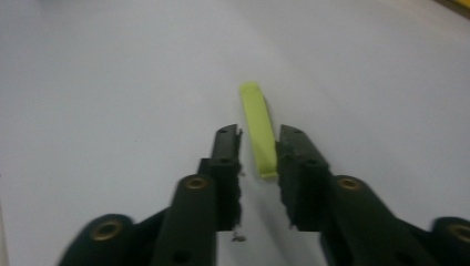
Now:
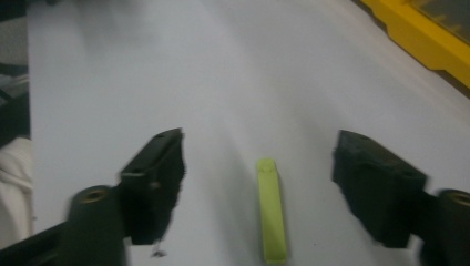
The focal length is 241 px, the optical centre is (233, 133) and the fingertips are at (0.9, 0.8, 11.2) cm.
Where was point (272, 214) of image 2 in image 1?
[259, 134]
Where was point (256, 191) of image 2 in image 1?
[243, 115]
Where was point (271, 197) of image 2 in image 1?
[257, 118]
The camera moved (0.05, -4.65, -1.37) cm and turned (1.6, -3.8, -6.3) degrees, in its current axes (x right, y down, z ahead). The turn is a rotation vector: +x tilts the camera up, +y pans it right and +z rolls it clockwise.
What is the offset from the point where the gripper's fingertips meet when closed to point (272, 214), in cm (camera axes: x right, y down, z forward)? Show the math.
In image 1: (259, 134)
Lens distortion: small
Corrected for the turn = (259, 134) rotated by (-1.6, 3.8, 6.3) degrees = (275, 145)
Parallax in y = 145 - 214 = -69 px
Pixels from centre = 145 - 133 = 12 px
Depth = (focal length * move down - pixels from centre * move ahead) / parallax = (241 * (-4.65) - 12 * (-1.37)) / (-69) = (-1120.65 - (-16.44)) / (-69) = -1104.21 / (-69) = 16.0 cm
Right of the camera = (x - centre x) * depth / focal length = (272 - 233) * 16.0 / 241 = 2.6 cm
Down from the camera = (y - centre y) * depth / focal length = (214 - 133) * 16.0 / 241 = 5.4 cm
From the fingertips = (right, down, depth) - fingertips = (2.6, 5.4, 16.0) - (0.9, 0.8, 11.2) = (1.7, 4.6, 4.8) cm
Between the fingers? no
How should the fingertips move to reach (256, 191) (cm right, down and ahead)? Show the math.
In image 1: (243, 115)
Lens distortion: small
Corrected for the turn = (243, 115) rotated by (-1.6, 3.8, 6.3) degrees = (261, 124)
Parallax in y = 124 - 191 = -67 px
Pixels from centre = 124 - 133 = -9 px
Depth = (focal length * move down - pixels from centre * move ahead) / parallax = (241 * (-4.65) - (-9) * (-1.37)) / (-67) = (-1120.65 - 12.33) / (-67) = -1132.98 / (-67) = 16.9 cm
Right of the camera = (x - centre x) * depth / focal length = (256 - 233) * 16.9 / 241 = 1.6 cm
Down from the camera = (y - centre y) * depth / focal length = (191 - 133) * 16.9 / 241 = 4.1 cm
From the fingertips = (right, down, depth) - fingertips = (1.6, 4.1, 16.9) - (0.9, 0.8, 11.2) = (0.7, 3.3, 5.7) cm
Between the fingers? no
